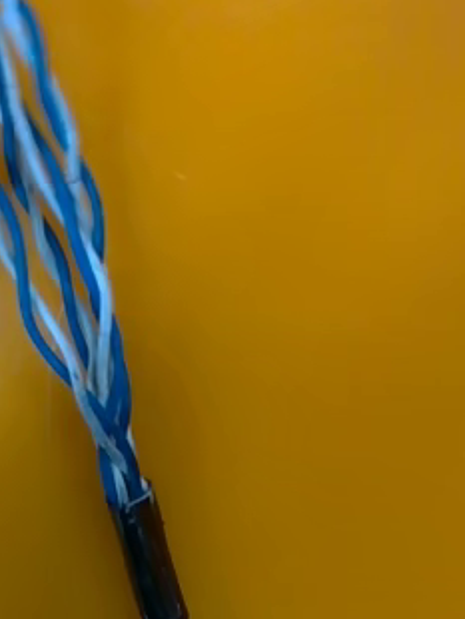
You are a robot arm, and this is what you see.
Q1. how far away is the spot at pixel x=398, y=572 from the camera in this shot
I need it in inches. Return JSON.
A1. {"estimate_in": 3.8}

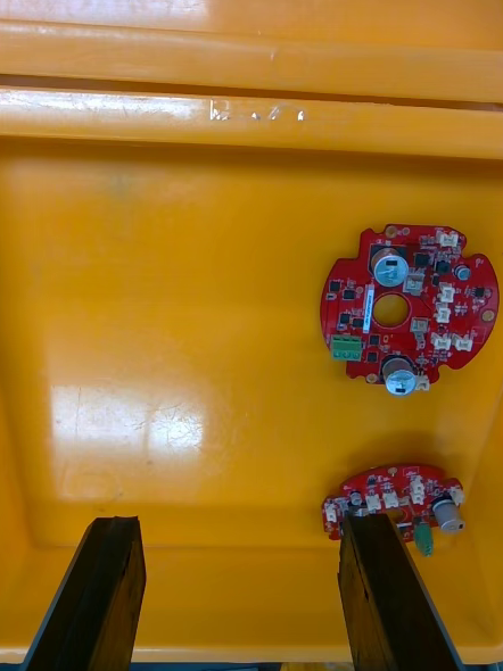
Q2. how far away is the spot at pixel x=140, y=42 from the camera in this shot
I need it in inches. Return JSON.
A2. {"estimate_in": 5.3}

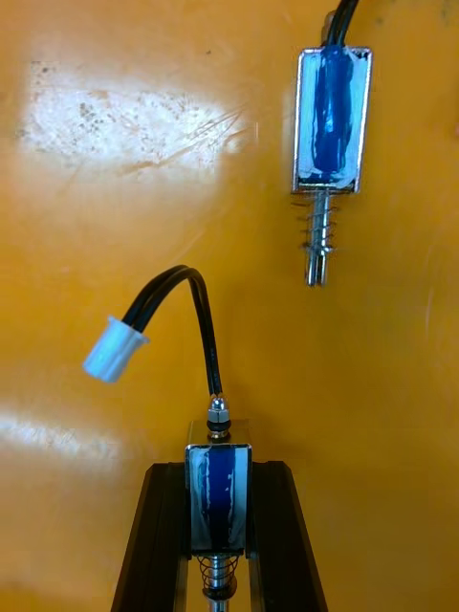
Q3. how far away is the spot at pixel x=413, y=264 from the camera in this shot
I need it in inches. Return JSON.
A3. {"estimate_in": 4.0}

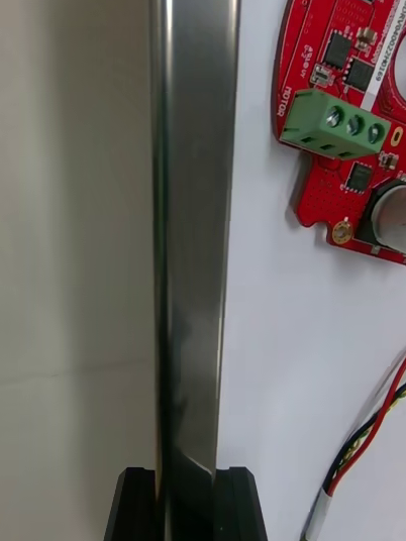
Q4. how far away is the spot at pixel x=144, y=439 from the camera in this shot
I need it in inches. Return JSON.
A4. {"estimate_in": 6.0}

